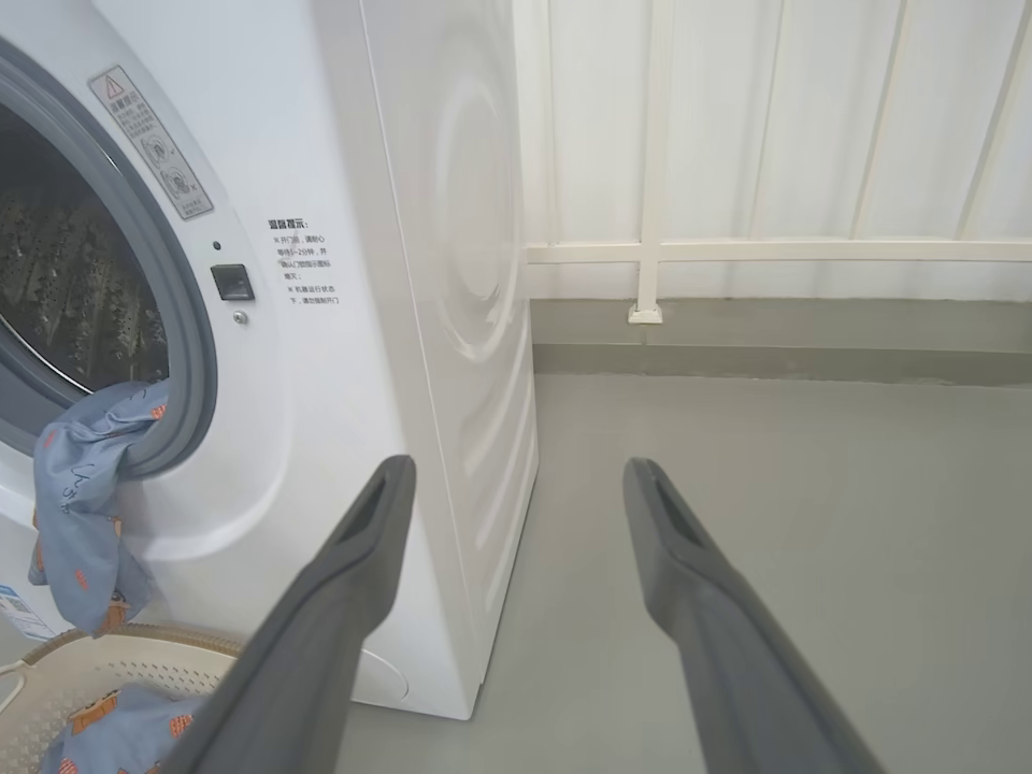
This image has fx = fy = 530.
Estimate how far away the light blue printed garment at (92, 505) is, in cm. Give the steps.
Physical size ≈ 21.3 cm
Edge pixels: (82, 629), (103, 389)
Size in pixels = √((103 − 82)² + (629 − 389)²) = 241 px
Distance = focal length × physical size ÷ size in pixels = 530 × 21.3 ÷ 241 = 46.8 cm
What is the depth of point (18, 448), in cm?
45.9
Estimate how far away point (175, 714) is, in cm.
50.2
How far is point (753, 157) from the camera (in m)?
1.030
